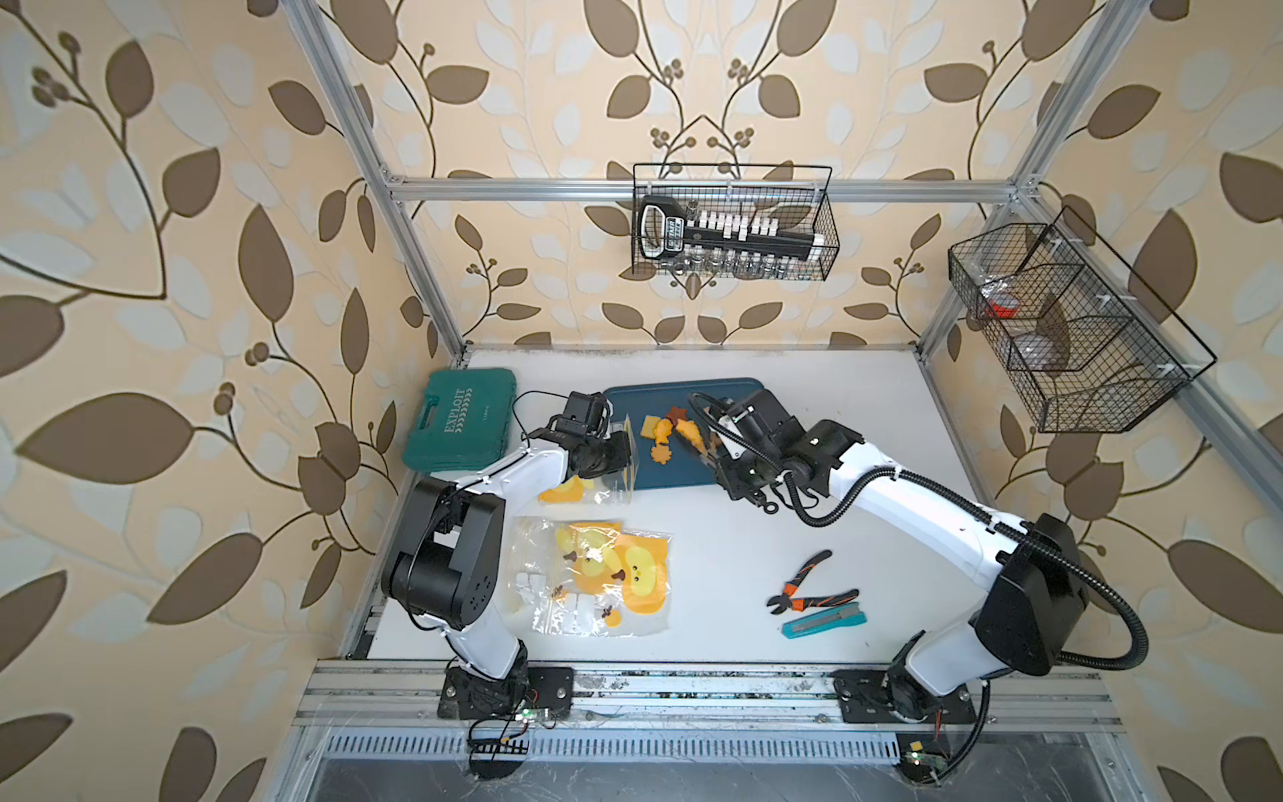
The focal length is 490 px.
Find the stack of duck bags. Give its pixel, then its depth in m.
(585, 578), 0.854 m
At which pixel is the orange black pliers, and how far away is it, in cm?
(788, 600), 83.9 cm
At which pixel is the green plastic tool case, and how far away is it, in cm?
(465, 416), 103.6 cm
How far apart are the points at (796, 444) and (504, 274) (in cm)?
80.2
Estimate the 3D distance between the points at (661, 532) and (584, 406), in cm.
30.2
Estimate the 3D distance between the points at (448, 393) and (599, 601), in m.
0.562
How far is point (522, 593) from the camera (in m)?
0.823
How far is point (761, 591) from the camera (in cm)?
85.2
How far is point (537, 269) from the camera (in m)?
1.090
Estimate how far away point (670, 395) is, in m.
1.125
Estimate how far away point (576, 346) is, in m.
1.264
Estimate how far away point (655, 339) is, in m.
1.258
